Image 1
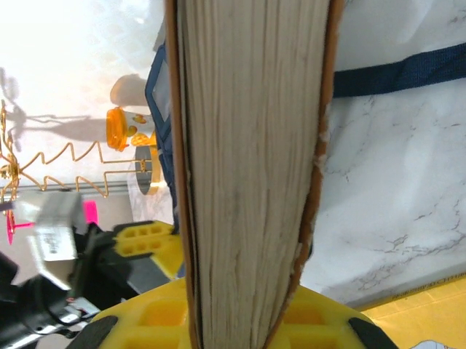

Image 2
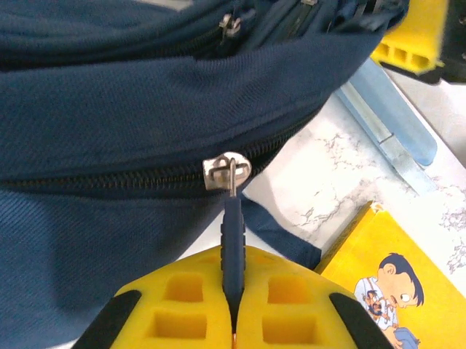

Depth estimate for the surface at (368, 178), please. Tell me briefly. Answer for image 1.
It's about 250 mm away.
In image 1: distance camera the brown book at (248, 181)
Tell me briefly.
Its depth is about 59 mm.
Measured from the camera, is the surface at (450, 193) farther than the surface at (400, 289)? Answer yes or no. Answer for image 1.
no
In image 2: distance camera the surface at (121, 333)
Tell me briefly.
Approximately 51 mm.
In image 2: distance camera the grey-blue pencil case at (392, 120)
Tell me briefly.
The camera is 337 mm from the grey-blue pencil case at (392, 120).
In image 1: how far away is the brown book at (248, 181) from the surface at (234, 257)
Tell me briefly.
Around 17 mm, point to point.
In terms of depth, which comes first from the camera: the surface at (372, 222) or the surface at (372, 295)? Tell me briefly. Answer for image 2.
The surface at (372, 295) is closest.
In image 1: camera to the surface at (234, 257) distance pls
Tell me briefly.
Roughly 61 mm.
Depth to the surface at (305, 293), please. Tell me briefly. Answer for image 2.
Around 66 mm.
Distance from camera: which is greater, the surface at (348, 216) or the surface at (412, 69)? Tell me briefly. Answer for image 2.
The surface at (348, 216) is further away.
